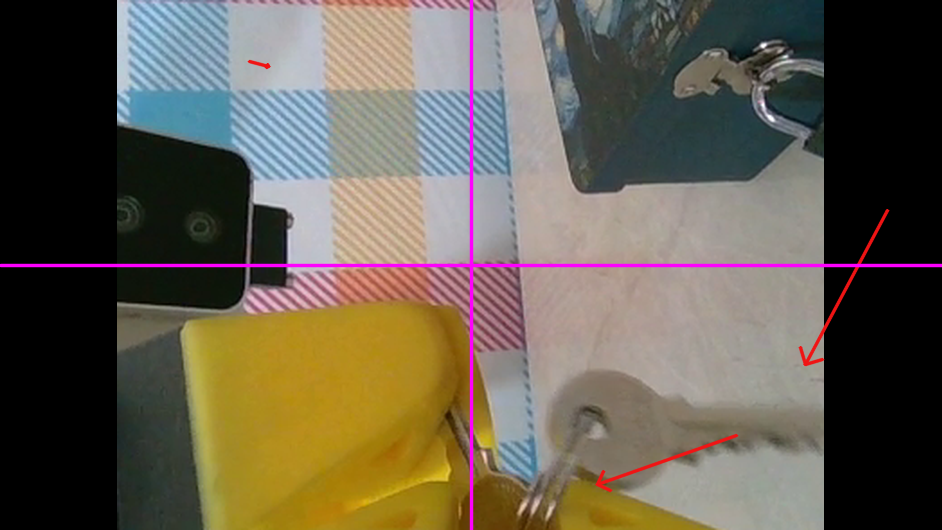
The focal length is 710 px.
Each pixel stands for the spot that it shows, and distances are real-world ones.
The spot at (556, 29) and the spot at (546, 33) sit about 0.5 inches from each other.
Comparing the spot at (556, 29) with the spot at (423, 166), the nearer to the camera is the spot at (556, 29).
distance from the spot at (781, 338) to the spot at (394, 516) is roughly 9.3 inches
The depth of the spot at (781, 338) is 10.9 inches.
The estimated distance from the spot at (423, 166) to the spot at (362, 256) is 4.2 inches.
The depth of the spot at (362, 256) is 26.5 inches.
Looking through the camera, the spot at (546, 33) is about 11.8 inches away.
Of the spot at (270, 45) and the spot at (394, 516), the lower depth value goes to the spot at (394, 516).
